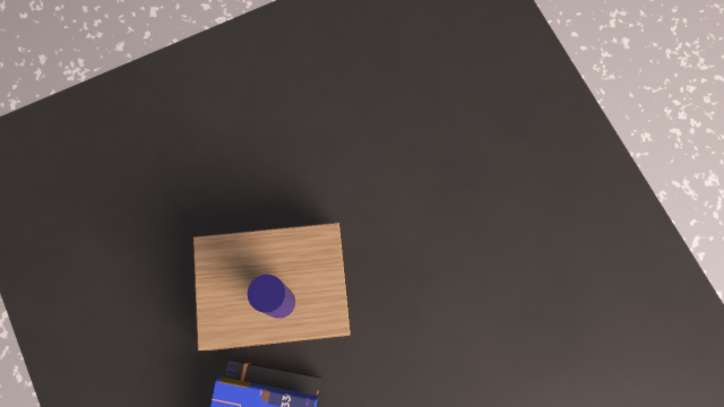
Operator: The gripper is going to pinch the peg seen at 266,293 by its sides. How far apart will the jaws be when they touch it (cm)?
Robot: ~1.7 cm.
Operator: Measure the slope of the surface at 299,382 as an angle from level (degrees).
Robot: ~0°.
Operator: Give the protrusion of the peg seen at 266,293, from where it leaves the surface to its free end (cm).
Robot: ~5.1 cm.
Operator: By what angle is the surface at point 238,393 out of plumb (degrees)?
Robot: ~79°.
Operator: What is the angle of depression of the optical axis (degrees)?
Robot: ~76°.
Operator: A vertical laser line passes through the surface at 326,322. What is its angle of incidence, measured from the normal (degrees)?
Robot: ~0°.
